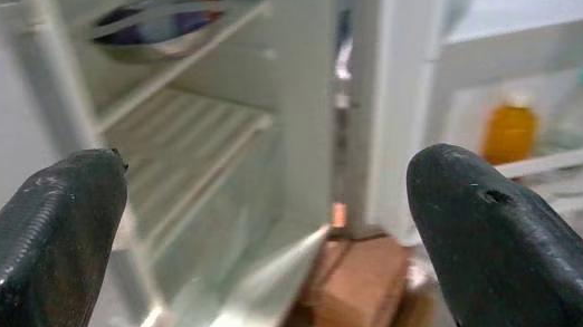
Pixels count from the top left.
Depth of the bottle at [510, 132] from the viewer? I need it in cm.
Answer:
roughly 67.4 centimetres
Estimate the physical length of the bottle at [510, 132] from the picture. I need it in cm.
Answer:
roughly 10.7 centimetres
